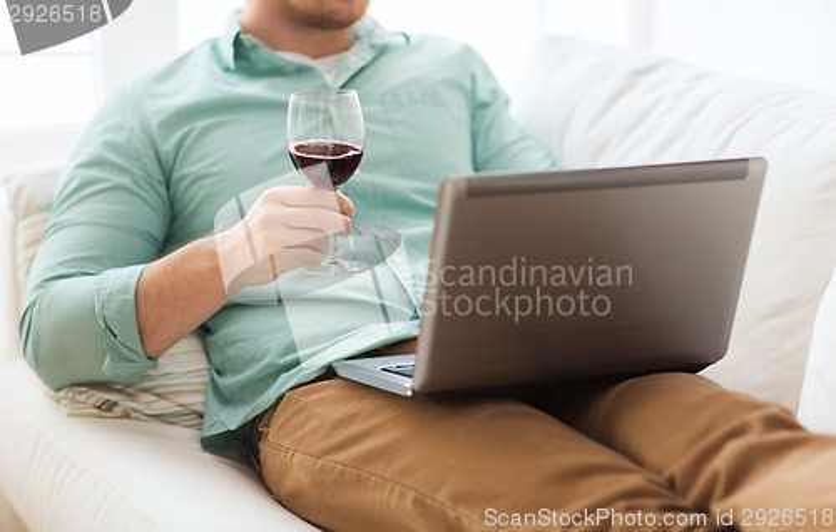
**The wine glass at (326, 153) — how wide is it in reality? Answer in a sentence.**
The width across the wine glass at (326, 153) works out to 7 cm.

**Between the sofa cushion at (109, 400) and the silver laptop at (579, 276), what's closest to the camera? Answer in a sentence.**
When the sofa cushion at (109, 400) and the silver laptop at (579, 276) are compared by distance to the camera, the closer is the silver laptop.

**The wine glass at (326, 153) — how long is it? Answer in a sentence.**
The actual length of the wine glass at (326, 153) is close to 19 cm.

